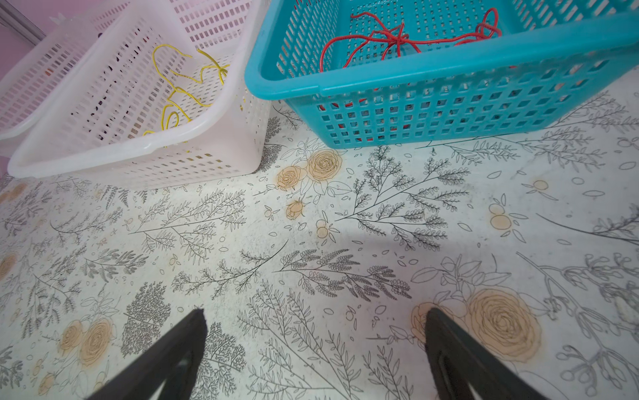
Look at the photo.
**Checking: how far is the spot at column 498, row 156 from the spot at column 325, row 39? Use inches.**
8.9 inches.

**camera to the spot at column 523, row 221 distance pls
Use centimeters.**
16.3 centimeters.

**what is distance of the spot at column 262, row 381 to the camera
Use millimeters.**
167 millimeters.

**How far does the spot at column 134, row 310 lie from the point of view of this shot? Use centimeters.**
22.9 centimeters.

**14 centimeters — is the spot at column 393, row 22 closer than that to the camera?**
No.

